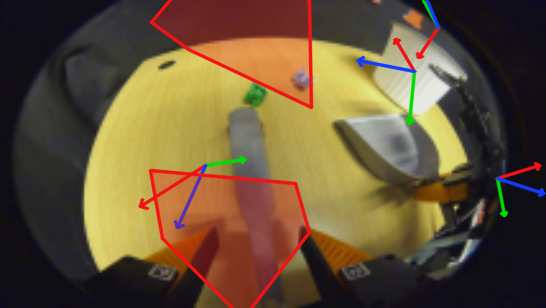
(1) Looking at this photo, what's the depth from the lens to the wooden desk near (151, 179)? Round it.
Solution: I'd say 7 inches.
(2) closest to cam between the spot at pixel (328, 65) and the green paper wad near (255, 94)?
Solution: The nearer one is the green paper wad near (255, 94).
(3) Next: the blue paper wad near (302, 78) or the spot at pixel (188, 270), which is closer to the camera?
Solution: Pretty sure it's the spot at pixel (188, 270).
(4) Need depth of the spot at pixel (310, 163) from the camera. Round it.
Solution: The depth is 9 inches.
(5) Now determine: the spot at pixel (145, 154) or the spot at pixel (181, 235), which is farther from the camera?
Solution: I'd go with the spot at pixel (145, 154).
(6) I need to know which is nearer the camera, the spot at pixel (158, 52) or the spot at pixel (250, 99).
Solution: It's the spot at pixel (250, 99).
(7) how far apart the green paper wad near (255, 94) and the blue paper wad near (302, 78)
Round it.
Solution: roughly 4 inches
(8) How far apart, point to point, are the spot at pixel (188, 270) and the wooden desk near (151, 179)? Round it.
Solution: It's about 7 inches.
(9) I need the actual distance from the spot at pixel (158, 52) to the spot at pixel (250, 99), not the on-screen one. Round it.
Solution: My estimate is 19 inches.
